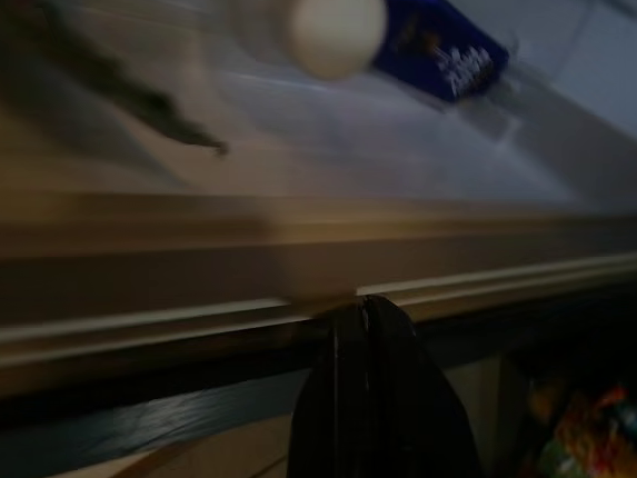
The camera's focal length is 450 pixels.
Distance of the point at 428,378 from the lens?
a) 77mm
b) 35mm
a
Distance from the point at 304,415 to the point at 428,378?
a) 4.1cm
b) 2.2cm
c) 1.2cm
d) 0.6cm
b
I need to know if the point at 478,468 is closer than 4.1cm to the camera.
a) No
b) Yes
a
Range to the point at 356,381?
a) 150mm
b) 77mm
b
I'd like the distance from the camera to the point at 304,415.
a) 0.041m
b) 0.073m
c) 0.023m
b
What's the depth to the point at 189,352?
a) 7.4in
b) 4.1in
b
